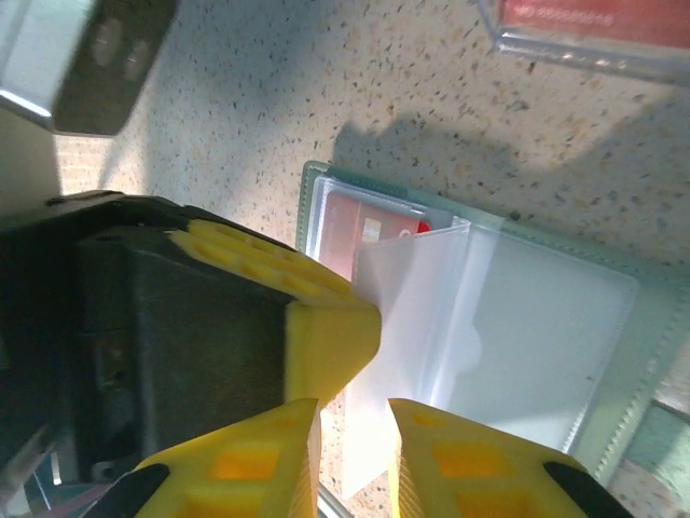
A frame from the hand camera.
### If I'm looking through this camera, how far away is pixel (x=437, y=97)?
~6.3 in

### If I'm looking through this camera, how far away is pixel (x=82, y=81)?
~3.5 in

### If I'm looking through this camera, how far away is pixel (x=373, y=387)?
~5.4 in

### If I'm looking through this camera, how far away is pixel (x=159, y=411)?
~3.8 in

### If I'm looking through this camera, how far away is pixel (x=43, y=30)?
~3.1 in

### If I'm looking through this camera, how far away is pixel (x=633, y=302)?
~4.8 in

